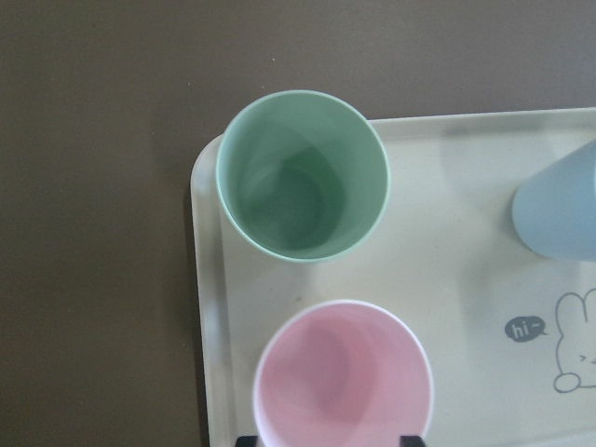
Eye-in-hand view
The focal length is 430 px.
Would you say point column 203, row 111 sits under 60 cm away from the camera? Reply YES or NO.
YES
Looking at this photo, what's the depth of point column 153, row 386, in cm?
25.0 cm
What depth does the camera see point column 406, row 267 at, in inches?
10.9 in
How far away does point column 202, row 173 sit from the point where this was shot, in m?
0.259 m
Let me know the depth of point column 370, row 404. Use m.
0.235 m
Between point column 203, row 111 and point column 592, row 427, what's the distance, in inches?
12.7 in
